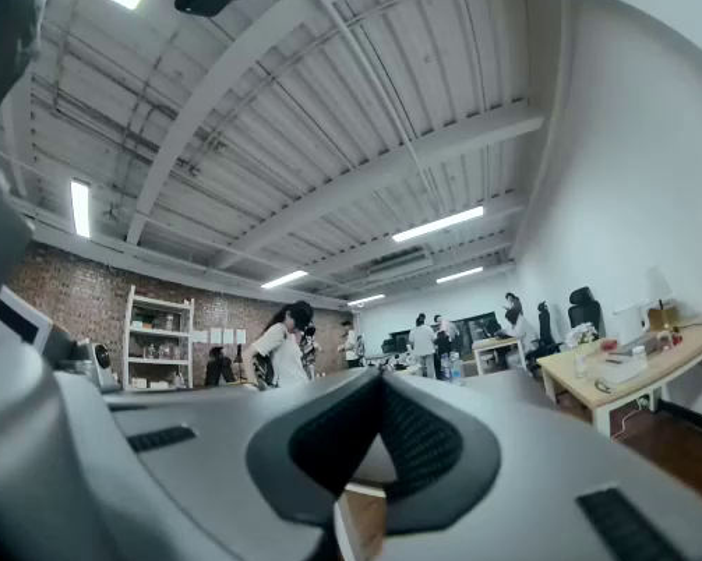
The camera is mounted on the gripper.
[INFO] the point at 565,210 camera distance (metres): 1.64
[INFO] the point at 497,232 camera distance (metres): 4.23
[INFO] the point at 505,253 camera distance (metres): 4.55
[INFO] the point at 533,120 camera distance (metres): 1.22
